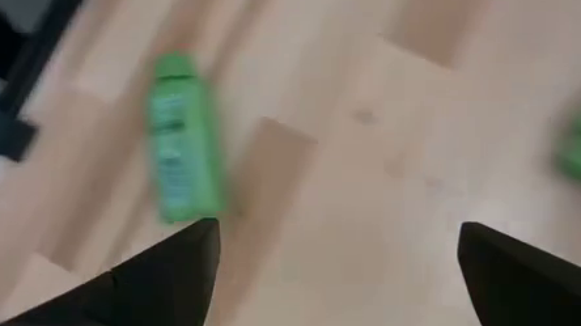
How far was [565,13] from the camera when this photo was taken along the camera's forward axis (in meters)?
0.253

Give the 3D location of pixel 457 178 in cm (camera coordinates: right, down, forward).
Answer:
(9.8, 0.9, 24.7)

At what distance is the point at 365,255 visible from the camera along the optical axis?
0.246 metres

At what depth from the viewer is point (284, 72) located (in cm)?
26.5

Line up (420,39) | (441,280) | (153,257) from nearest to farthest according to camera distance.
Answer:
1. (153,257)
2. (441,280)
3. (420,39)

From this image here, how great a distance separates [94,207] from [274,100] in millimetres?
129

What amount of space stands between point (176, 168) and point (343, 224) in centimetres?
10.1

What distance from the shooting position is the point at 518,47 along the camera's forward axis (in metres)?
0.253

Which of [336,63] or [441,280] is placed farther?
[336,63]

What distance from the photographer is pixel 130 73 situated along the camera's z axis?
0.275 meters

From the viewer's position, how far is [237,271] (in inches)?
9.92

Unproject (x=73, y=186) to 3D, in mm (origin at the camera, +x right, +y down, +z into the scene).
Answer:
(-135, 15, 269)

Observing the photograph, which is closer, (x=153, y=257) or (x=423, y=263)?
(x=153, y=257)

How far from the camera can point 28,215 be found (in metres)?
0.269

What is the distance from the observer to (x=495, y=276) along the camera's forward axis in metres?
0.088

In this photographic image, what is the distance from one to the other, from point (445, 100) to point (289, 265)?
0.135m

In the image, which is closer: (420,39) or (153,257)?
(153,257)

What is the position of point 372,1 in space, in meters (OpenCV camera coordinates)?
(0.051, -0.101, 0.266)

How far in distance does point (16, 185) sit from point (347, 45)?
226 millimetres

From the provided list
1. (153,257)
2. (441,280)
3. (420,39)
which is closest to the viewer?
(153,257)

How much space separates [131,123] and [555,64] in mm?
261

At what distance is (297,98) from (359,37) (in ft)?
0.178

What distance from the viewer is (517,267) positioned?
81 millimetres
